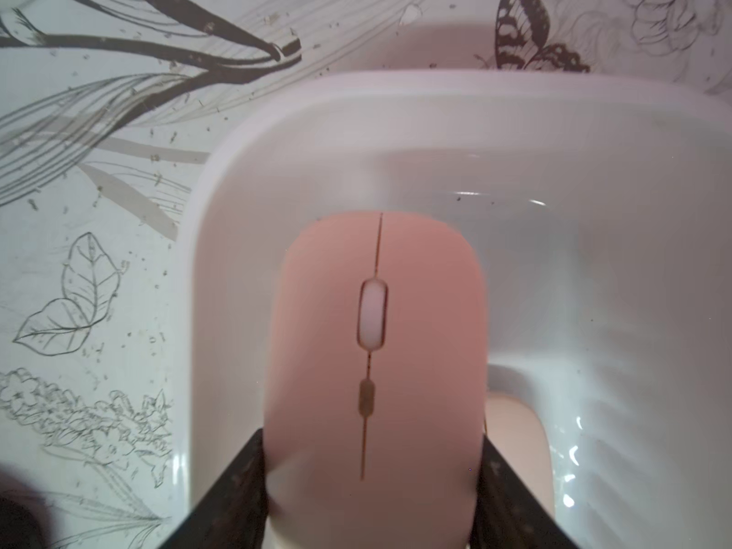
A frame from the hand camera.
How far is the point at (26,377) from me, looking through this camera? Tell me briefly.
About 15.6 cm.

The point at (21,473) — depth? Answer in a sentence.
The point at (21,473) sits about 16.0 cm away.

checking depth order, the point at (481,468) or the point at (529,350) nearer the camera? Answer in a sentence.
It's the point at (481,468).

